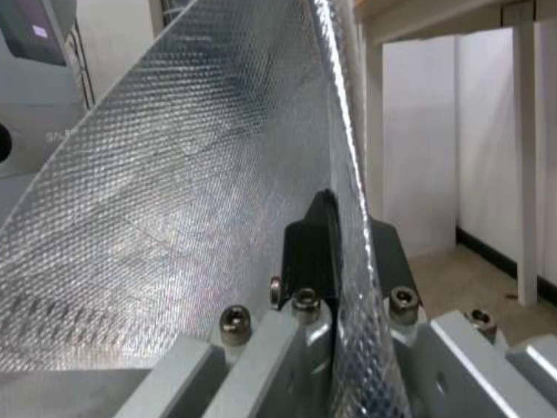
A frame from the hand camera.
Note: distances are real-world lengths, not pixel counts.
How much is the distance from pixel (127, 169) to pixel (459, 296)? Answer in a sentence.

It comes to 126.3 cm.

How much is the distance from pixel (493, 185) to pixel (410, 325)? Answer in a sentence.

It comes to 141.2 cm.

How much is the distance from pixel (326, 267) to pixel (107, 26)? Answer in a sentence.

It comes to 293.7 cm.

